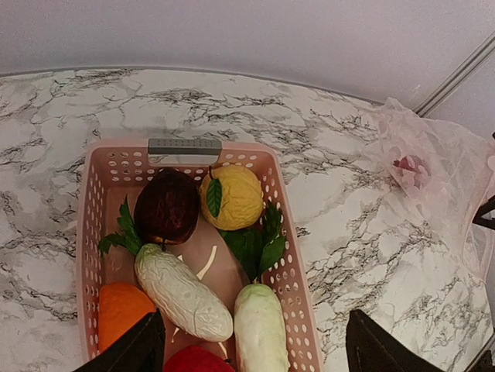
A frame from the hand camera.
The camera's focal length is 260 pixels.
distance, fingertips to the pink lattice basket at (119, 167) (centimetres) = 24.3
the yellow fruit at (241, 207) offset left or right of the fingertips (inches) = left: 0.5
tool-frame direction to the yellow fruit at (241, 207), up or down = down
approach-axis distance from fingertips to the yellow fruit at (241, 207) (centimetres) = 17.7
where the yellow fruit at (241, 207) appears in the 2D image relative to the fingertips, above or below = above
